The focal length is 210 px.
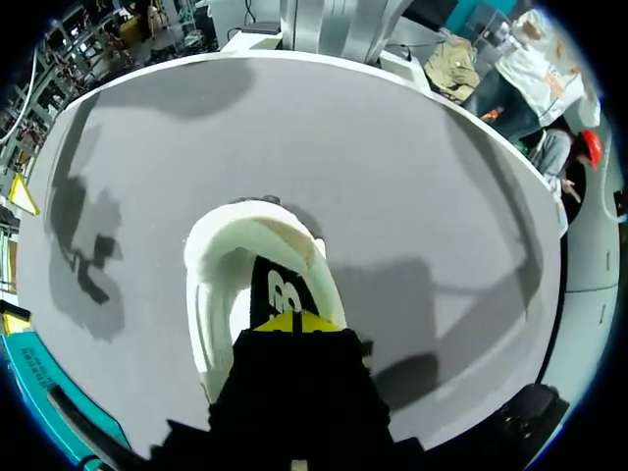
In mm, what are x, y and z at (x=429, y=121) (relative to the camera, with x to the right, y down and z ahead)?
(177, -166, 231)

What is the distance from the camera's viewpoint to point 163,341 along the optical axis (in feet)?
0.495

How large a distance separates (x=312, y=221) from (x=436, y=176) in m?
0.166

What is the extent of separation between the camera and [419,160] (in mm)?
213

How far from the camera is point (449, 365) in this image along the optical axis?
0.570ft

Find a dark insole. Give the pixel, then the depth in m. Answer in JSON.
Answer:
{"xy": [267, 289], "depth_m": 0.108}

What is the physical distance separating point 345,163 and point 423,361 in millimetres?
233

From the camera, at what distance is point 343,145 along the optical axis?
0.205m

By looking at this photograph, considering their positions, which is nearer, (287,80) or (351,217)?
(351,217)

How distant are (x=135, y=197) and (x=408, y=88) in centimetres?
41.1

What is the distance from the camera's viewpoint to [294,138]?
20.1cm

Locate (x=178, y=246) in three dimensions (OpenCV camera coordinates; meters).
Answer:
(-0.123, 0.011, 0.170)

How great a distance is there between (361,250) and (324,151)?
0.106 meters

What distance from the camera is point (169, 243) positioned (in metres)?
0.170

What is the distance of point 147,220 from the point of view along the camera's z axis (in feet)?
0.559

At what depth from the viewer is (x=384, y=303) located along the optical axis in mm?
180

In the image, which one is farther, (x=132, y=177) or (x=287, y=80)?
(x=287, y=80)
